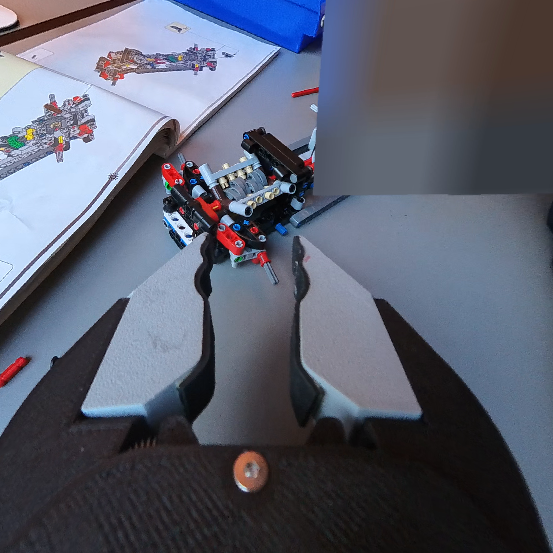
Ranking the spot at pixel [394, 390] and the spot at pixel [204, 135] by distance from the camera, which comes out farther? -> The spot at pixel [204, 135].
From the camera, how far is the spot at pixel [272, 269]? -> 0.19 meters.
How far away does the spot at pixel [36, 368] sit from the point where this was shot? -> 0.14 meters.
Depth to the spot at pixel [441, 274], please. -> 0.24 meters.
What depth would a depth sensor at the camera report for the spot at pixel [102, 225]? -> 0.19 meters.
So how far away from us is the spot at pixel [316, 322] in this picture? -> 0.09 meters.
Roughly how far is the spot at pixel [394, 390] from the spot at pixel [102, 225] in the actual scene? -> 0.20 meters.
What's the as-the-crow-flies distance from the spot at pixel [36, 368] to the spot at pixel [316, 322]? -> 0.15 meters.
